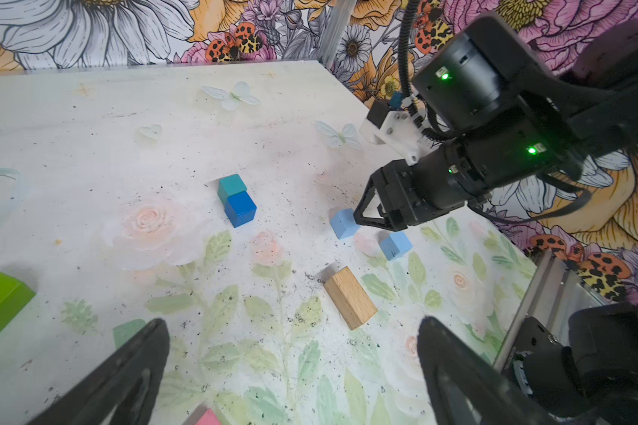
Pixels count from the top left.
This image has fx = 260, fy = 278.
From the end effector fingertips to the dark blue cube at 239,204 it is 26 centimetres.
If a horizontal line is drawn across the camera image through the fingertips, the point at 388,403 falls below it.
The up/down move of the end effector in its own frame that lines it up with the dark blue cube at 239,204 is 8 centimetres down.
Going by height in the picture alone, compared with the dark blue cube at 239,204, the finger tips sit lower.
